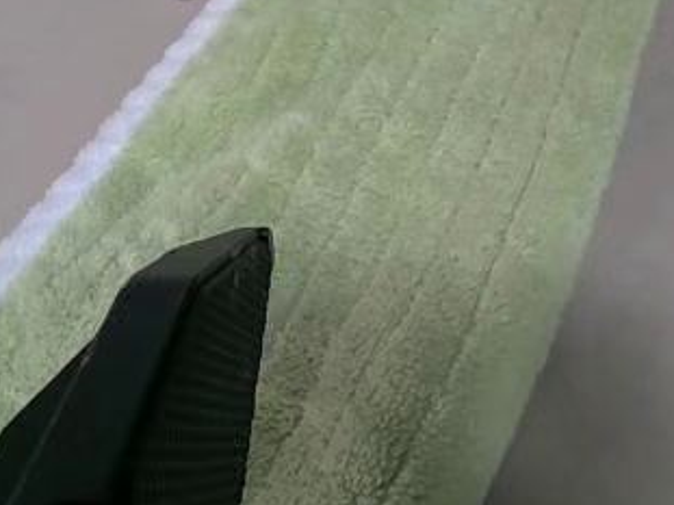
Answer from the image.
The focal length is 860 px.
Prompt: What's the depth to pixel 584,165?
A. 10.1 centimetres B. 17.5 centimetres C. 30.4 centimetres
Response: B

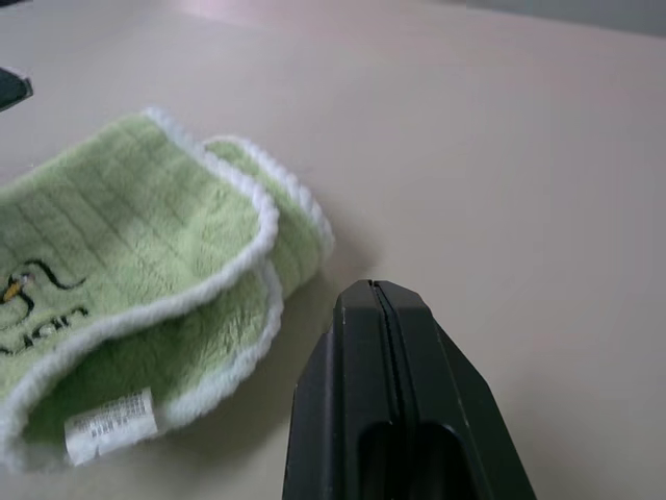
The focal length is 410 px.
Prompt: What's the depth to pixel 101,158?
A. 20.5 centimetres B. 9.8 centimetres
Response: A

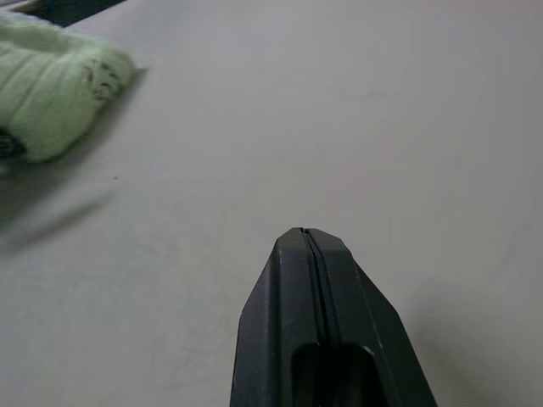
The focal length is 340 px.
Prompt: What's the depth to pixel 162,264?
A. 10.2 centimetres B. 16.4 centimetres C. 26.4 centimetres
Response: B

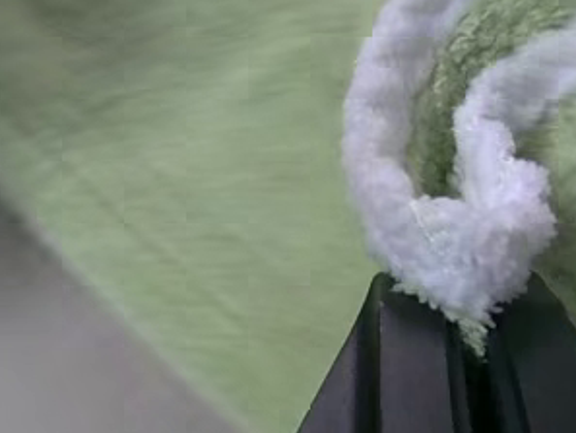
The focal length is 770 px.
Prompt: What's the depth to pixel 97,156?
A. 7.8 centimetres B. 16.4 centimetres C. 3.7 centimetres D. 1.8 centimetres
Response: B

